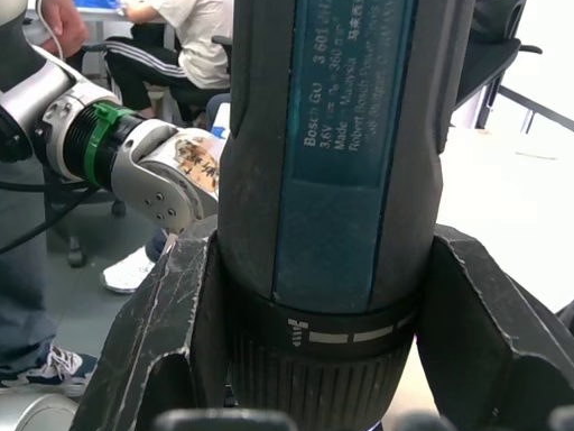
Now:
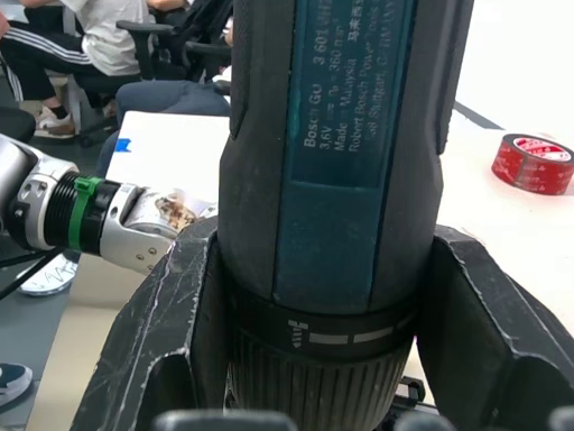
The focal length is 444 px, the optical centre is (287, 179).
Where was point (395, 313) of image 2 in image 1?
on the gripper
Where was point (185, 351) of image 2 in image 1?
on the gripper
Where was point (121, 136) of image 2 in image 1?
[217, 124]
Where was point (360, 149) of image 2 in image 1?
moved
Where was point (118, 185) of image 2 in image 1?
moved
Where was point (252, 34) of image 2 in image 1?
on the gripper
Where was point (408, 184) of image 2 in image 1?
on the gripper
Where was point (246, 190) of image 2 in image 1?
on the gripper
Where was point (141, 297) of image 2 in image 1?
on the gripper
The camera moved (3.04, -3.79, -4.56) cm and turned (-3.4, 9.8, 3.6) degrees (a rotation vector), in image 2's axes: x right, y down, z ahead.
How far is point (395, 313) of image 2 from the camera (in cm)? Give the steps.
Same point in image 1: it moves with the camera, so can't triangulate
Estimated depth: about 7.2 cm
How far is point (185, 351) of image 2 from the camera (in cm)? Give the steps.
Same point in image 1: it moves with the camera, so can't triangulate
Estimated depth: about 5.7 cm
